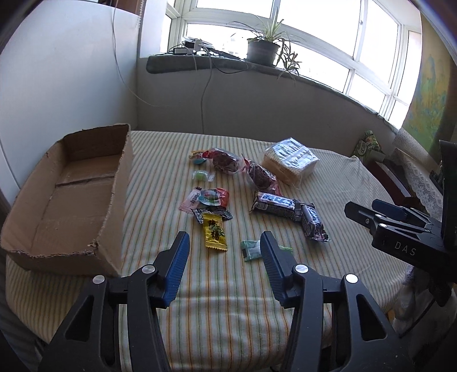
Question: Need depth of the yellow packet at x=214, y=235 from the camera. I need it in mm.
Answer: About 195 mm from the camera.

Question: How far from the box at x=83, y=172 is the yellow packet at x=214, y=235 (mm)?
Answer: It comes to 261 mm.

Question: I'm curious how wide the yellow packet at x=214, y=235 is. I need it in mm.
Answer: Approximately 22 mm.

